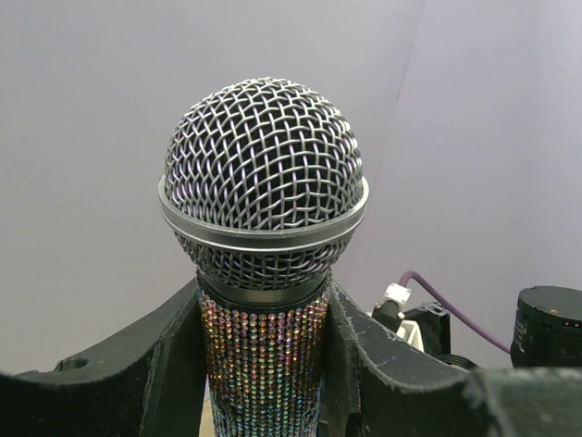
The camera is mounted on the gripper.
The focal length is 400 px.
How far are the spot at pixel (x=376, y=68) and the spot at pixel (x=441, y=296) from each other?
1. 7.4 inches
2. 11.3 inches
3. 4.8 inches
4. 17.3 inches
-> 4. 17.3 inches
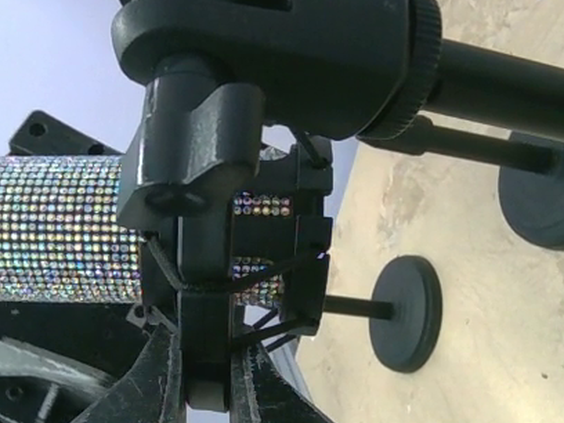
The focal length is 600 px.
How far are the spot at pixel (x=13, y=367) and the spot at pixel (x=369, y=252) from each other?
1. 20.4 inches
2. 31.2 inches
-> 1. 20.4 inches
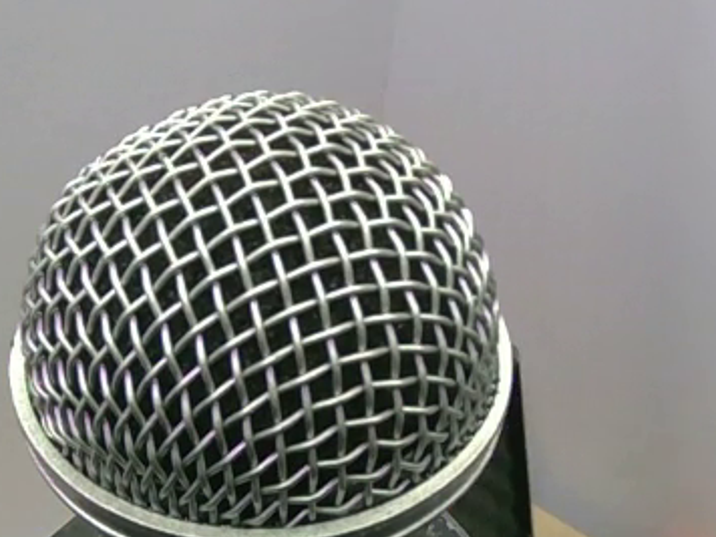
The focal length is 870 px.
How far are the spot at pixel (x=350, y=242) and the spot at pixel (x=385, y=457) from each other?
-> 0.8 inches.
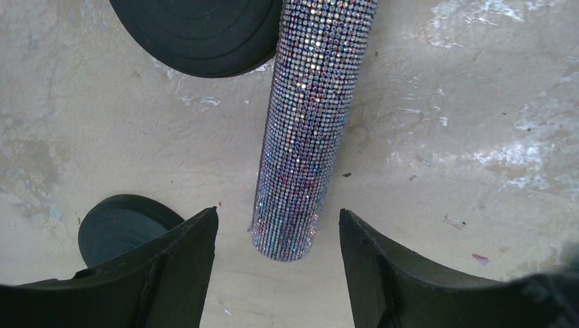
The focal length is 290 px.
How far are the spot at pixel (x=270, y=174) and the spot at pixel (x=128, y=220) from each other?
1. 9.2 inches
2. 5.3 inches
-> 2. 5.3 inches
